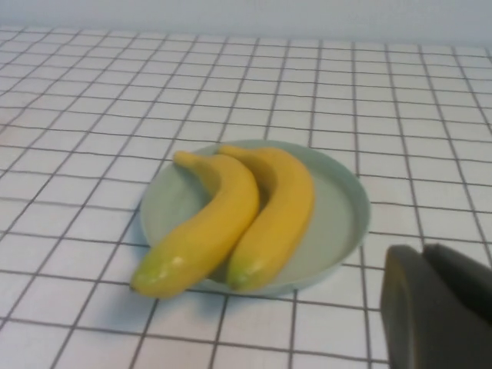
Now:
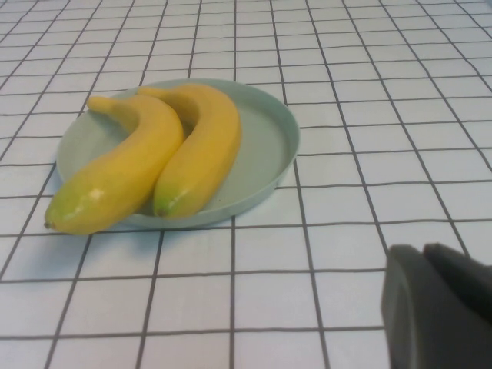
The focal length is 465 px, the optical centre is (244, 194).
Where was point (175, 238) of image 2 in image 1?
[238, 305]
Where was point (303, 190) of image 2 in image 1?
[367, 270]
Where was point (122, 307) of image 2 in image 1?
out of view
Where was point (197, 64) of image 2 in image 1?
[276, 121]
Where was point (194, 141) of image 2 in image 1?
[270, 213]
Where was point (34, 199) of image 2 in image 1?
[113, 245]
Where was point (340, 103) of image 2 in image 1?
[413, 180]
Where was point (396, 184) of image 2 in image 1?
hidden
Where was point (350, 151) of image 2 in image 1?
[418, 235]
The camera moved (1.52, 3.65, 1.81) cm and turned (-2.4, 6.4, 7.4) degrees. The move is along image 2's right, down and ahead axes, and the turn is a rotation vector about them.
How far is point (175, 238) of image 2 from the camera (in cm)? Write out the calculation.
Same point in image 1: (238, 305)
Lens distortion: small
Corrected for the turn = (238, 305) rotated by (2.4, -6.4, -7.4) degrees = (199, 288)
Shift in y = 288 - 238 = 50 px
Pixels from centre = 288 - 194 = 94 px
Depth = (focal length * move down - pixels from centre * move ahead) / shift = (465 * 3.65 - 94 * 1.81) / 50 = (1697.25 - 170.14) / 50 = 1527.11 / 50 = 30.5 cm
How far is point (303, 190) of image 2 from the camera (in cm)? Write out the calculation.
Same point in image 1: (367, 270)
Lens distortion: small
Corrected for the turn = (367, 270) rotated by (2.4, -6.4, -7.4) degrees = (320, 236)
Shift in y = 236 - 190 = 46 px
Pixels from centre = 236 - 194 = 42 px
Depth = (focal length * move down - pixels from centre * move ahead) / shift = (465 * 3.65 - 42 * 1.81) / 46 = (1697.25 - 76.02) / 46 = 1621.23 / 46 = 35.2 cm
